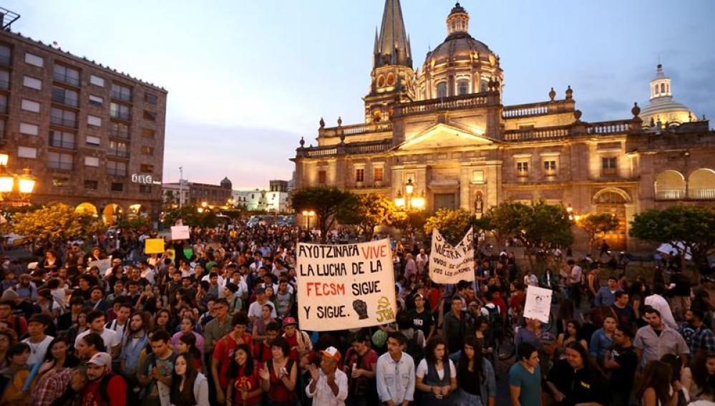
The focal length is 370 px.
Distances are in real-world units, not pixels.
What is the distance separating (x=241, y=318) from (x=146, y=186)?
51.0m

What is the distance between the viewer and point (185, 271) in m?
11.4

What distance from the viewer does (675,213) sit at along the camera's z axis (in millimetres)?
18859

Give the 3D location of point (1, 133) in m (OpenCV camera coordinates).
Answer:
(-35.00, -6.82, 36.72)

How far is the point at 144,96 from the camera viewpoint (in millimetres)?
49062

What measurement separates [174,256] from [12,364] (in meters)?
11.9

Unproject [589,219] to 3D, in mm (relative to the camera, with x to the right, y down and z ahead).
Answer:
(18195, 1292, 29344)

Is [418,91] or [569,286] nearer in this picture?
[569,286]

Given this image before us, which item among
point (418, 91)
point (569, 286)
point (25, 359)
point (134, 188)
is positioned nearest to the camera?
point (25, 359)

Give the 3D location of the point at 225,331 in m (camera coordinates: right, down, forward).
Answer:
(-2.18, 2.12, 6.19)

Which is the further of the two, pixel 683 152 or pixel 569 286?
pixel 683 152

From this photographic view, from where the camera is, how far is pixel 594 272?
11.1m

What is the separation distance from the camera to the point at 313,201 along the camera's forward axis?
29.0 meters

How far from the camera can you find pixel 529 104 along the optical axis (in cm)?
4009

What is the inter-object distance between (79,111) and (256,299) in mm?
47601

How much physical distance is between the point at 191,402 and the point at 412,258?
10739 mm

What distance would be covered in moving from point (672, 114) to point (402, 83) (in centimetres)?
4372

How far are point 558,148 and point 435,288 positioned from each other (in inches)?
1208

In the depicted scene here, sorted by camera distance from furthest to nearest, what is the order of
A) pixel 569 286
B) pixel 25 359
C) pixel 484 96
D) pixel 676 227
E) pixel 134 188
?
pixel 134 188 → pixel 484 96 → pixel 676 227 → pixel 569 286 → pixel 25 359

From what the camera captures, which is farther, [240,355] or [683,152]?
[683,152]

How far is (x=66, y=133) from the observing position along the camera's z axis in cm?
4191

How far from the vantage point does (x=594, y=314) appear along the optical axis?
652 centimetres

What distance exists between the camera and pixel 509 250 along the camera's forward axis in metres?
29.7
